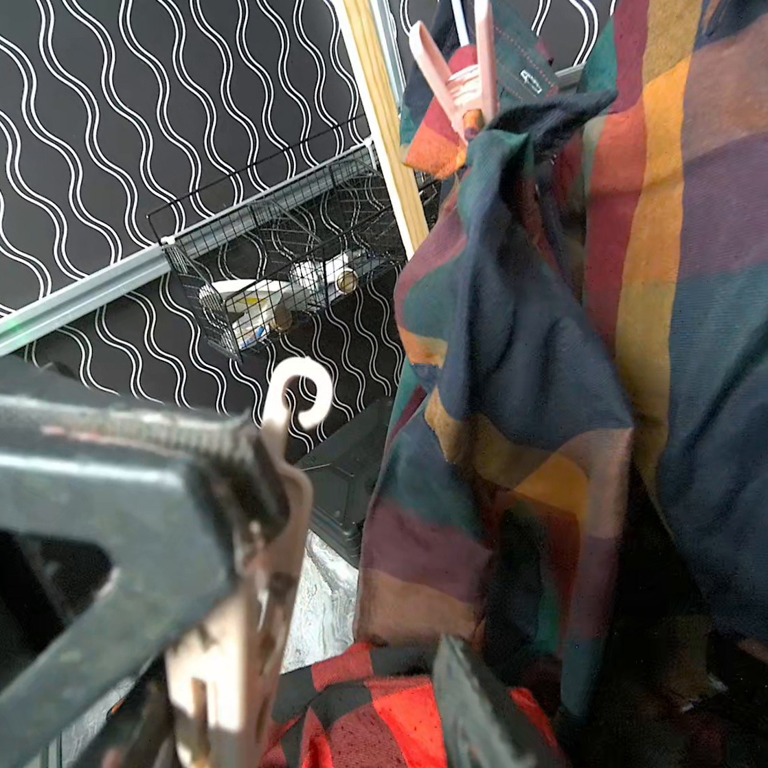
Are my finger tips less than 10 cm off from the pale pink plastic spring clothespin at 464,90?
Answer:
No.
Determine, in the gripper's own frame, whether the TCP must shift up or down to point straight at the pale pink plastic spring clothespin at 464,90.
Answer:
Up.
